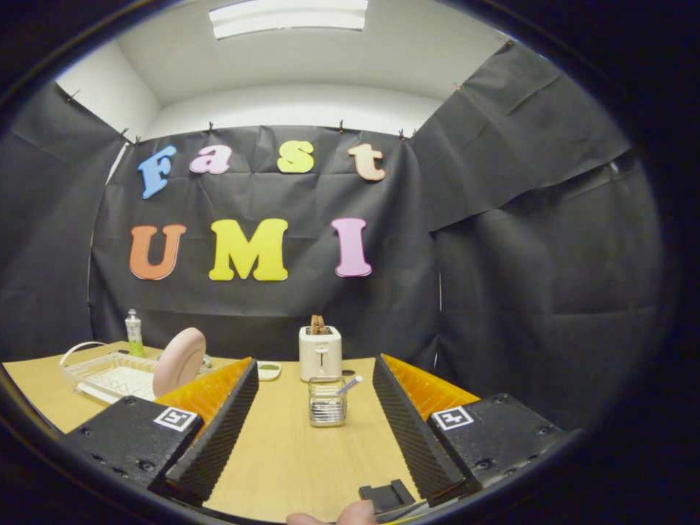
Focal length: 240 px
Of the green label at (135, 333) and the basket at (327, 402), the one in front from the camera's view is the basket.
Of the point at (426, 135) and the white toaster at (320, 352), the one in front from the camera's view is the white toaster at (320, 352).
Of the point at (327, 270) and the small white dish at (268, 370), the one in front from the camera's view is the small white dish at (268, 370).
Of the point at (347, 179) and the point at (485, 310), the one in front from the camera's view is the point at (485, 310).
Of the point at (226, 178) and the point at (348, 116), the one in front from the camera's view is the point at (226, 178).
